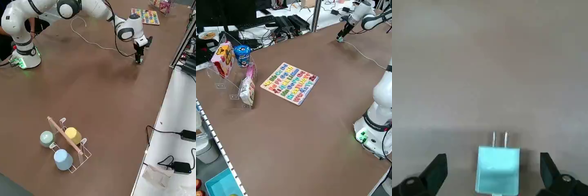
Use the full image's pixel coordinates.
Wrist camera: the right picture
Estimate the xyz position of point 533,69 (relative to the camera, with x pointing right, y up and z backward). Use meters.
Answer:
(0.055, 0.036, -0.194)

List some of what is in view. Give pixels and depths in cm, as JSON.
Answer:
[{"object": "white Apple phone charger", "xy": [498, 168], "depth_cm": 15.3}]

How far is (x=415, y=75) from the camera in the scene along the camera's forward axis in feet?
0.744

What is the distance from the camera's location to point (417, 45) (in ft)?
0.781

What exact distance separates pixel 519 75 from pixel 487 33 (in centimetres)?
7.6

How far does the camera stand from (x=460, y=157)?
0.615 ft

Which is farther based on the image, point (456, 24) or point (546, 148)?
point (456, 24)

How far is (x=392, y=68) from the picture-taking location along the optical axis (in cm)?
23.7

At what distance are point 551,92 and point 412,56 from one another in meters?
0.198

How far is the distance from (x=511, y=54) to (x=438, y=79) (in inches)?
4.02

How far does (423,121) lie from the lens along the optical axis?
208mm

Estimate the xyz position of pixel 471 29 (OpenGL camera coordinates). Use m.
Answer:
(-0.026, 0.097, -0.226)

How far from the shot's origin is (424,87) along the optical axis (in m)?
0.220

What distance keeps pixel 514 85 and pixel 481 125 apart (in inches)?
2.46

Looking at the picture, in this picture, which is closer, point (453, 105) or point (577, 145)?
point (577, 145)

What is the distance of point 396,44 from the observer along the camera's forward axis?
9.67 inches

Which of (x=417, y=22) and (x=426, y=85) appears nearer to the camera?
(x=426, y=85)

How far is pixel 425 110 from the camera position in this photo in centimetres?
21.1
